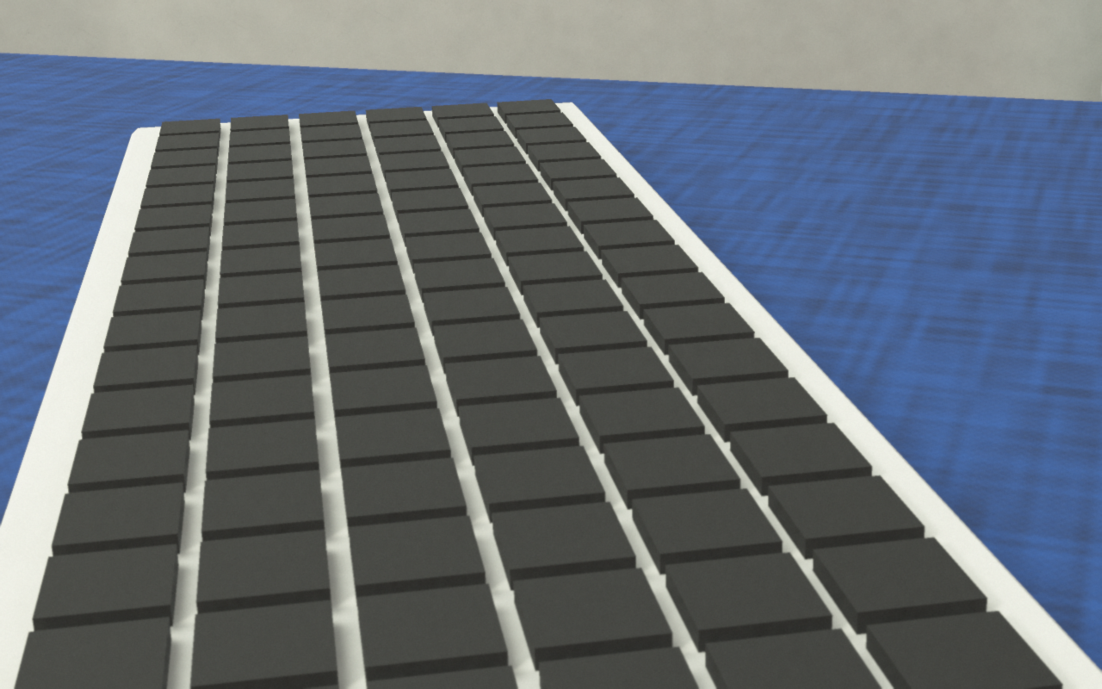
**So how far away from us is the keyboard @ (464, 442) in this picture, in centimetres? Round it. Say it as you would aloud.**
twenty-four centimetres

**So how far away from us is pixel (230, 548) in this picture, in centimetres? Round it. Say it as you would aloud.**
twenty centimetres

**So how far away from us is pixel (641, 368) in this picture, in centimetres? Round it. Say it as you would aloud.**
twenty-six centimetres

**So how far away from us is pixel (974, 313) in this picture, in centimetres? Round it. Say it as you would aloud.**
thirty-three centimetres

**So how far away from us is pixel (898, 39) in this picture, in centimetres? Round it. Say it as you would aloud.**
two hundred forty-eight centimetres

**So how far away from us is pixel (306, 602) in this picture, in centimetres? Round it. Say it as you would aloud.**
nineteen centimetres

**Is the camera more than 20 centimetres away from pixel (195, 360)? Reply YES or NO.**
YES

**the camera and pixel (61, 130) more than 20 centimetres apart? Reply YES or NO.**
YES

